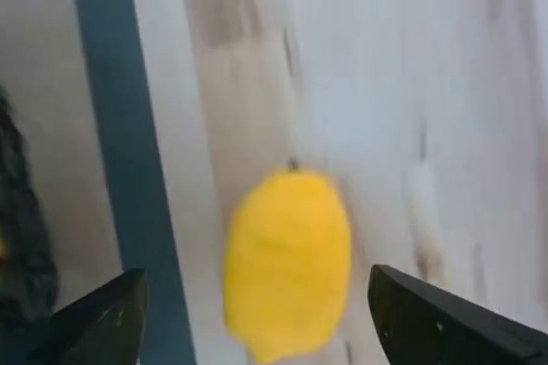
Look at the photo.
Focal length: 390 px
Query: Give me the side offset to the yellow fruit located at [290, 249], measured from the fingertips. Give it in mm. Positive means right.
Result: +12
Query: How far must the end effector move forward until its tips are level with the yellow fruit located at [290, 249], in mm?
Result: 18
